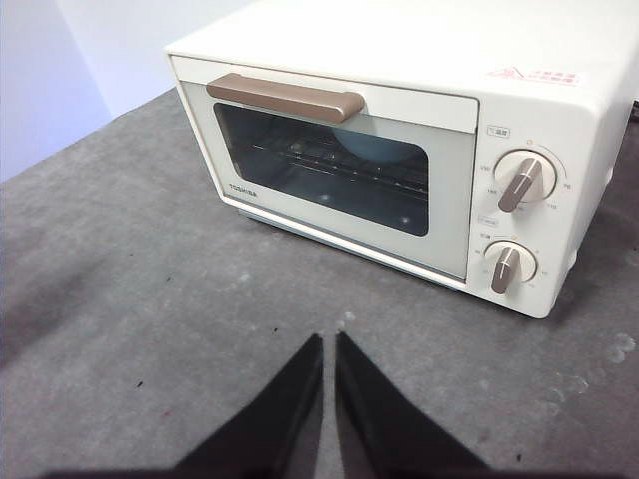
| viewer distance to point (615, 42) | 0.275 m. |
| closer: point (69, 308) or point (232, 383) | Point (232, 383). |
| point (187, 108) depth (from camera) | 0.440 m. |
